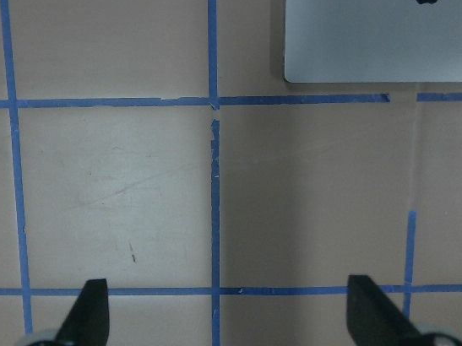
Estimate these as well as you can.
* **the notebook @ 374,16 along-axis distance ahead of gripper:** 294 mm.
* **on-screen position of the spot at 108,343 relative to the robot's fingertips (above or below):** Below.
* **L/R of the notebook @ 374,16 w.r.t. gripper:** Right.
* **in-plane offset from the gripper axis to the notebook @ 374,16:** 188 mm right and 171 mm up.
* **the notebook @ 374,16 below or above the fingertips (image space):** Above.
